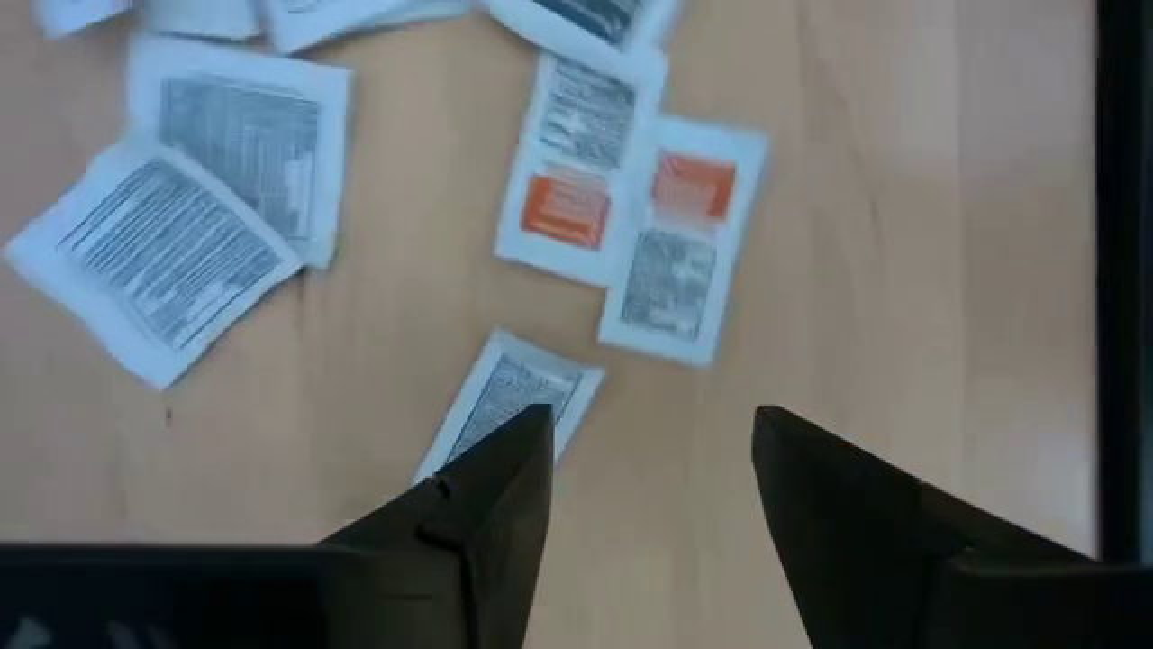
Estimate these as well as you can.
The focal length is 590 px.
Tell me how far into the scene the white printed sachet @ (667, 300) sits, measured from the camera. In mm, please. -> 145
Give an estimate of the overall length of the white printed sachet @ (667, 300). In mm, please. -> 59
How wide is the white printed sachet @ (667, 300), so I know how far to open the claw, in mm? -> 27
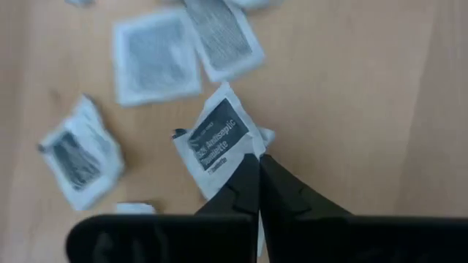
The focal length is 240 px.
Tell me how far into the scene the dark printed label @ (221, 130) sits, measured from the camera. In mm, please. -> 122
Give an estimate of the overall length of the dark printed label @ (221, 130). In mm, please. -> 31
How wide is the dark printed label @ (221, 130), so I know how far to open the claw, in mm? -> 21
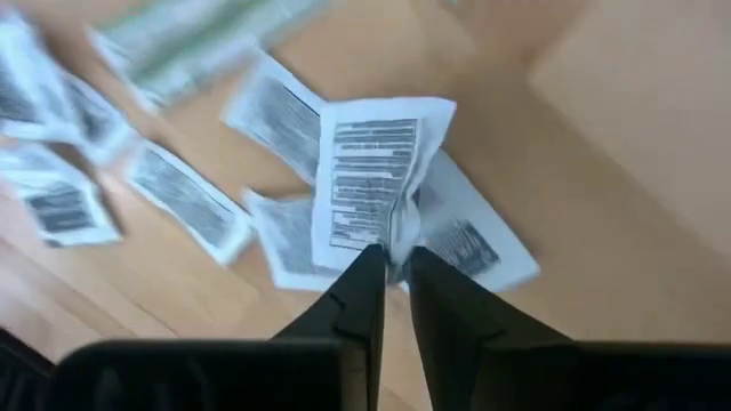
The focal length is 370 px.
Tell me how far into the scene the white packet @ (161, 176) sits, measured from the camera. In mm, please. -> 158
Give an estimate of the overall length of the white packet @ (161, 176). In mm, please. -> 60
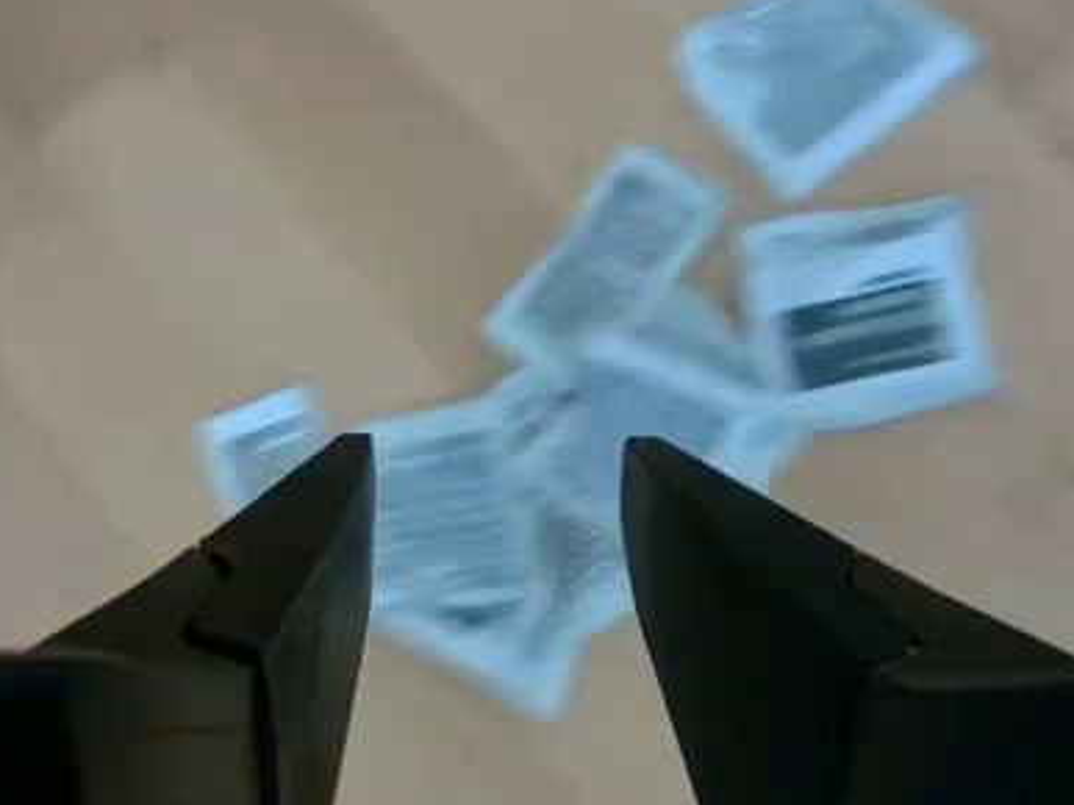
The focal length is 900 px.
Tell me how far into the scene the white printed sachet @ (867, 312) sits, measured from the camera. In mm, please. -> 199
